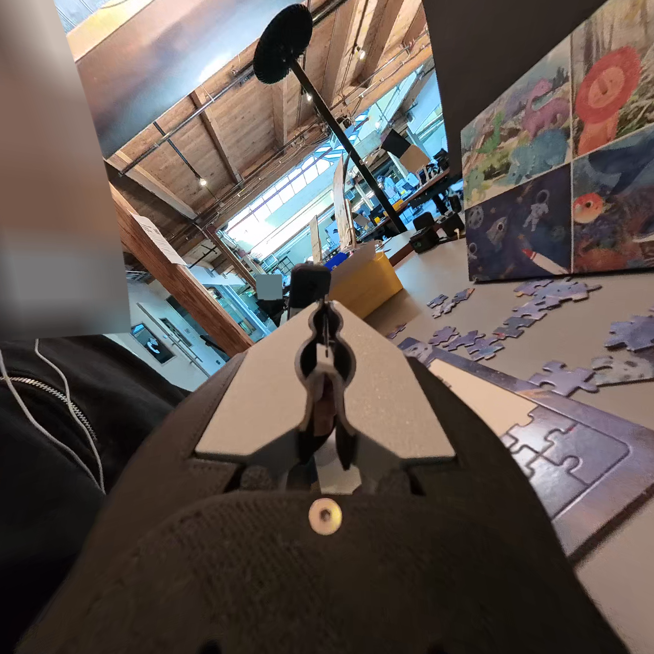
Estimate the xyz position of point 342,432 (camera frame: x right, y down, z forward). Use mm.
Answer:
(4, 29, 76)

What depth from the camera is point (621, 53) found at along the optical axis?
0.730 feet

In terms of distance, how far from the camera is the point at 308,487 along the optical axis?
293mm

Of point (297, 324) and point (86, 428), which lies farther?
point (86, 428)

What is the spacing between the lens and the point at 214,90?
3.421 metres

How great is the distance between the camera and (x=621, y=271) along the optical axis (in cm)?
24.9

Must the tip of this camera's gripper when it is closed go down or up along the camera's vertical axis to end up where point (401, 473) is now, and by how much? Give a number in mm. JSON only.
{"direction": "down", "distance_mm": 46}

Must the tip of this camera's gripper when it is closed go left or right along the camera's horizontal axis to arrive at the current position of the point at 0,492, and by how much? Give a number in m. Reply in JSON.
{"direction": "left", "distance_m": 0.188}

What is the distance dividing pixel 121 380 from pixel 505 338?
0.406m

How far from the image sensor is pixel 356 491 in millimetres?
243

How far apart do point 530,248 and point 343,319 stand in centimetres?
32.5

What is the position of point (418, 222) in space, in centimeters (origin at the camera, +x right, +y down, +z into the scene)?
(27.5, -31.5, 82.9)

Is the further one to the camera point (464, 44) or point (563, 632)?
point (464, 44)

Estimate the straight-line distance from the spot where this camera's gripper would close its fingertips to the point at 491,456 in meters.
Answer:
0.106

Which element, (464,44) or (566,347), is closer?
(566,347)

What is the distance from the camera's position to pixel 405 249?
946mm

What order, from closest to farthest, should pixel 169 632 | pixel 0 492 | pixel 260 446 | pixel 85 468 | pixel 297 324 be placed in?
pixel 169 632 → pixel 260 446 → pixel 297 324 → pixel 0 492 → pixel 85 468

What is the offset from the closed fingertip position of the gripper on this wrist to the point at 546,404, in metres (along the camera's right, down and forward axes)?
(0.155, 0.069, 0.041)

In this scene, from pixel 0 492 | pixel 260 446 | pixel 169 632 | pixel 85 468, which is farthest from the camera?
pixel 85 468

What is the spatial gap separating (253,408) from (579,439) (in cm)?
19.7

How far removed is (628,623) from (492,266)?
36.0 centimetres

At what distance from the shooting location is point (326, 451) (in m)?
0.324

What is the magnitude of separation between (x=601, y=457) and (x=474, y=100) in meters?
0.454

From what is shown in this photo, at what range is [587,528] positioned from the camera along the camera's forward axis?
131 millimetres

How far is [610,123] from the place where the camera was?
23.6 centimetres

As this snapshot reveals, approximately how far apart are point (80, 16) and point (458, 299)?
2.437m

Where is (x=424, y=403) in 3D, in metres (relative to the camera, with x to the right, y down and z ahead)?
(0.027, 0.021, 0.077)
